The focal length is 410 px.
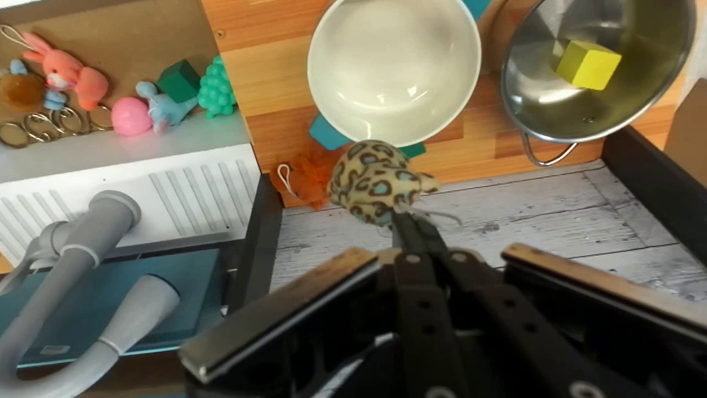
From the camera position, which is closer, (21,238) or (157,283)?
(157,283)

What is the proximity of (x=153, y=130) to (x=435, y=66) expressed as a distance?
11.96 inches

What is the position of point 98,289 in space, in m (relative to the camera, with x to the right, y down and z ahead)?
(-0.228, 0.082, 0.364)

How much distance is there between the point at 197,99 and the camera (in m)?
0.450

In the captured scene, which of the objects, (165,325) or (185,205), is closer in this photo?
(165,325)

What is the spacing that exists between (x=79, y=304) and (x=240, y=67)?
245mm

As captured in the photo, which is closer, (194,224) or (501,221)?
(501,221)

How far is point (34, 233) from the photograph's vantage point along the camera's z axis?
0.449 meters

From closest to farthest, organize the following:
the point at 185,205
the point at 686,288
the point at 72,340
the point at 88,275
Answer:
the point at 686,288
the point at 72,340
the point at 88,275
the point at 185,205

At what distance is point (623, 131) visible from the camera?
1.177 feet

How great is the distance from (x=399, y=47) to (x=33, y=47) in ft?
1.215

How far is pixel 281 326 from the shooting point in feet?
0.312

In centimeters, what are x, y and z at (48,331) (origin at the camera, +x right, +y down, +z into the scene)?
(-24.3, 10.6, 32.4)

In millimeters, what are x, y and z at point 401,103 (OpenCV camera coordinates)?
(40, -80, 336)

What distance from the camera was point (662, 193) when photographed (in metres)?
0.320

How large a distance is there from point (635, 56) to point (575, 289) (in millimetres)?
284

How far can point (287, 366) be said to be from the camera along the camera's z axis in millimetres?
89

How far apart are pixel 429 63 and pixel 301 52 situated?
10.6cm

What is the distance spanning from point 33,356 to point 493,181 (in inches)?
16.38

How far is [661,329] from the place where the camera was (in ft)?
0.308

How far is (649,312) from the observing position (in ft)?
0.321

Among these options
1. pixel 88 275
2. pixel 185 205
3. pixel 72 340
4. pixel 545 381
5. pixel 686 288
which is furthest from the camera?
pixel 185 205

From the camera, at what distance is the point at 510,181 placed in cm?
39.9
